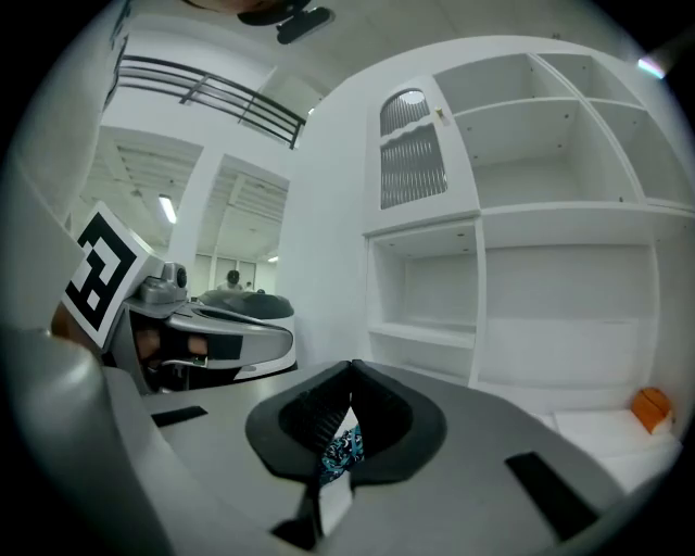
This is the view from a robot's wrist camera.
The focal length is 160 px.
| the surface at (391,392) camera range (centimeters) | 6.6 |
| lens-to-surface at (346,216) distance (centimeters) | 98.6 |
| distance the surface at (270,381) to the surface at (225,159) (centimeters) | 230.4 |
